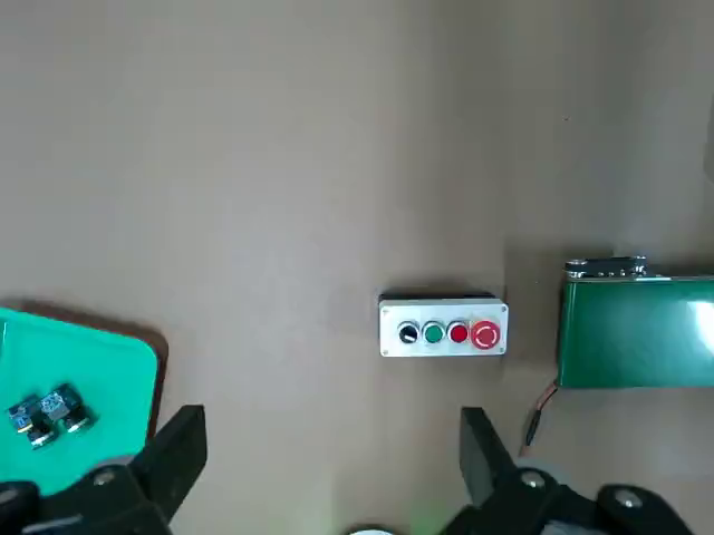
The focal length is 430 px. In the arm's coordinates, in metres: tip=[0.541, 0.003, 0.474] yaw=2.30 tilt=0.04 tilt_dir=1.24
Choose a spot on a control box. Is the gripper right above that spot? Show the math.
Control box: at (454, 326)
Where the gripper would land: (351, 254)
Offset right in the image ≈ 0.134 m
Offset up in the image ≈ -0.087 m
Image right, in the arm's axes = (cos(yaw), sin(yaw)) = (cos(2.30), sin(2.30)) = (-0.666, 0.746)
Image up, in the arm's axes = (-sin(yaw), cos(yaw)) = (-0.746, -0.666)
Move = offset right · image right + offset up · image up = 0.134 · (-0.666, 0.746) + (-0.087) · (-0.746, -0.666) = (-0.024, 0.158) m
Target = tip + move = (0.541, 0.003) + (-0.024, 0.158) = (0.517, 0.161) m
Length of the move = √((-0.024)² + 0.158²) = 0.160 m
Lined up (within 0.02 m)? 0.160 ≥ 0.02, so no
